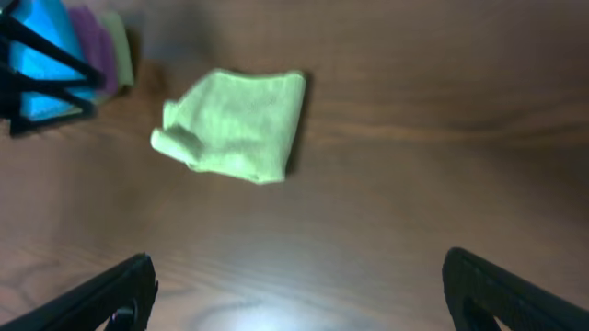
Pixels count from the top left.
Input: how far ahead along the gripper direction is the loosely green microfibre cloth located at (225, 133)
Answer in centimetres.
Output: approximately 25.4 centimetres
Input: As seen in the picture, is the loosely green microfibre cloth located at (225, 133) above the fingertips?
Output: yes
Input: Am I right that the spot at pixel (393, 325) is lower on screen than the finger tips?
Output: yes
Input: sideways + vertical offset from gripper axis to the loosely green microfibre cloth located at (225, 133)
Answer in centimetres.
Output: left: 7.7 centimetres, down: 3.9 centimetres
